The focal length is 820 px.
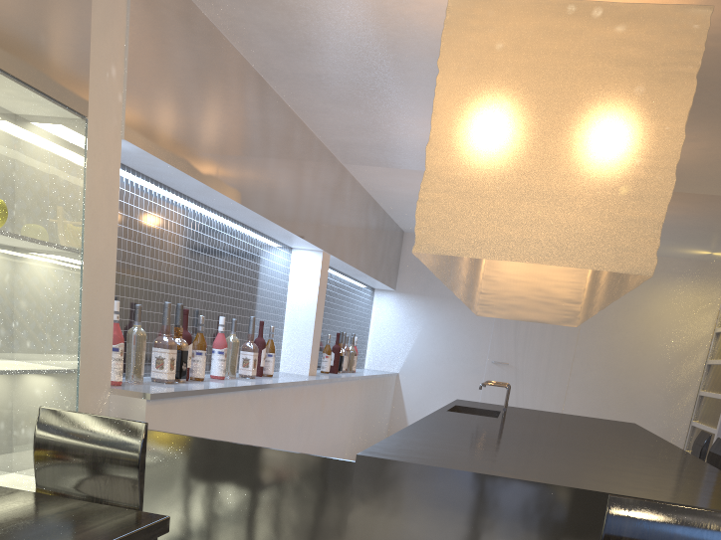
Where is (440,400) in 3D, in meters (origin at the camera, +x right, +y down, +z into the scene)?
(0.51, 0.77, 5.22)

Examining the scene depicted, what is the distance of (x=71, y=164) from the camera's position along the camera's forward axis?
5.16 feet

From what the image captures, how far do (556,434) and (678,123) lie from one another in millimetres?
1259

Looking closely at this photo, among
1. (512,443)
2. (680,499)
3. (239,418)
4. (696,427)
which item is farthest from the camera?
(696,427)

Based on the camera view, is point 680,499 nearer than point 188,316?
Yes

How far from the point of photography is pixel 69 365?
1559 mm

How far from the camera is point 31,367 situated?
1435 millimetres

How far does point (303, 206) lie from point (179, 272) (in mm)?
786

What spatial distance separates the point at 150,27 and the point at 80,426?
891 mm

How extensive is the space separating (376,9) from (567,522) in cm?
113

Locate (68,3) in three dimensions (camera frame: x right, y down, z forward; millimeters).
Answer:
(-480, -405, 1568)

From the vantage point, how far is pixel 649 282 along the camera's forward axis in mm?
5071

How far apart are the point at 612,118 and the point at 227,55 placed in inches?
40.8

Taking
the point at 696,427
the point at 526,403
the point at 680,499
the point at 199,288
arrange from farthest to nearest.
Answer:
the point at 526,403
the point at 696,427
the point at 199,288
the point at 680,499

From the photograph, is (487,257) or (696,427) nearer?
(487,257)

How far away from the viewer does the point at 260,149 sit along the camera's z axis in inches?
102

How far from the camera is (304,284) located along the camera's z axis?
3.46m

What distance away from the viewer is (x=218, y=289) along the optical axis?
106 inches

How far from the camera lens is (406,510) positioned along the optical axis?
5.01ft

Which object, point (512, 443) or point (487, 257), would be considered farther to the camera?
point (512, 443)

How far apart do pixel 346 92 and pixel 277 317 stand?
0.99 meters

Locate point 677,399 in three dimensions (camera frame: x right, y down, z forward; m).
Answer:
(1.85, 0.73, 4.97)

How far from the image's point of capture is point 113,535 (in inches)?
36.5
